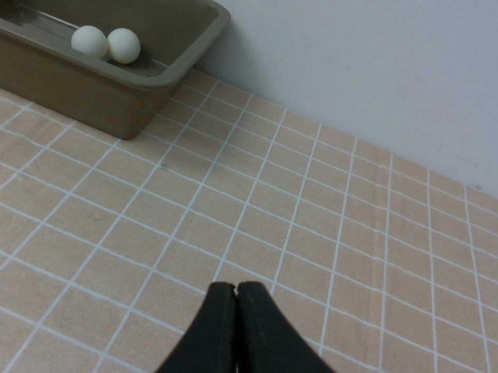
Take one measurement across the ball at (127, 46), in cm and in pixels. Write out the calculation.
Physical span: about 3.7 cm
Opposite edges: (108, 46), (140, 46)
Apparent span = 140 - 108 = 32 px
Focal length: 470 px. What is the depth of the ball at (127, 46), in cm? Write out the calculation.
Distance = focal length * physical span / apparent span = 470 * 3.7 / 32 = 54.3 cm
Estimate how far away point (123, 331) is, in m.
0.335
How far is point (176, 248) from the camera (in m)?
0.401
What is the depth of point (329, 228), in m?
0.473
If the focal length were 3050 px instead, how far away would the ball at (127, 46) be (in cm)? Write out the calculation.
Distance = focal length * physical span / apparent span = 3050 * 3.7 / 32 = 352.7 cm
